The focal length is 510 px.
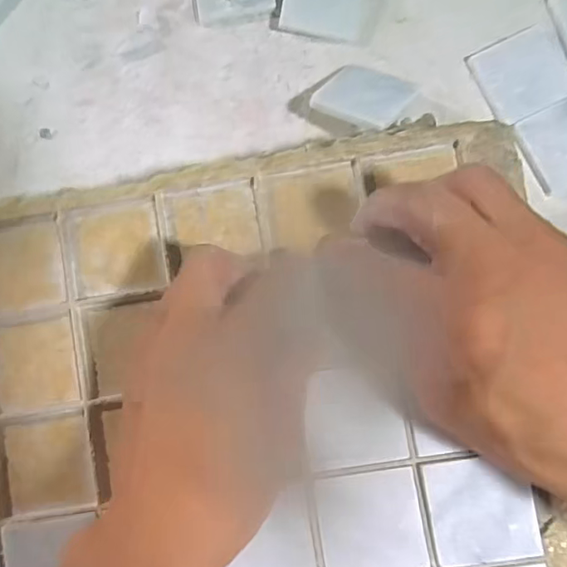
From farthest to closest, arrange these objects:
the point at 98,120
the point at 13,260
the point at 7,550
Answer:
1. the point at 98,120
2. the point at 13,260
3. the point at 7,550

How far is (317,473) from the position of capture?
23.7cm

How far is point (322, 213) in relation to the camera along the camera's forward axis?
272 mm

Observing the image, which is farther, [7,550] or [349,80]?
[349,80]

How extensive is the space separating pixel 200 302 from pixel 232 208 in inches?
3.22

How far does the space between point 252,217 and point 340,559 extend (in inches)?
6.84

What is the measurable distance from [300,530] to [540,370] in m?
0.126

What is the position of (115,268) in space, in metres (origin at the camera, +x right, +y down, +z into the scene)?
(-0.088, -0.007, 0.256)

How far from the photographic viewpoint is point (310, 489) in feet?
0.773

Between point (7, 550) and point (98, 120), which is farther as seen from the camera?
point (98, 120)

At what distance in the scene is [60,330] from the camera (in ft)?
0.814

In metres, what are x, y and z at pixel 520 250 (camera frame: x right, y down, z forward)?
(0.081, -0.010, 0.194)

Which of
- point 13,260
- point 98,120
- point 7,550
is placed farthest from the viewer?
point 98,120

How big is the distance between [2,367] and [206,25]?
0.801 ft

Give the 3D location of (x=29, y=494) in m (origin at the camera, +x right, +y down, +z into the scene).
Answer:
(-0.128, 0.106, 0.228)

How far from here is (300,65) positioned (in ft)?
1.118

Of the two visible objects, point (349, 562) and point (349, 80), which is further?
point (349, 80)

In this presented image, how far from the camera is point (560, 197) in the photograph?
332mm

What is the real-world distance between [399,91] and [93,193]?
18.3 centimetres

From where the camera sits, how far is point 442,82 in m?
0.343

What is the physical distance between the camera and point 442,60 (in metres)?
0.346

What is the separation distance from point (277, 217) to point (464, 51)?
0.169m

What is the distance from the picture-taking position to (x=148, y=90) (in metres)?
0.330
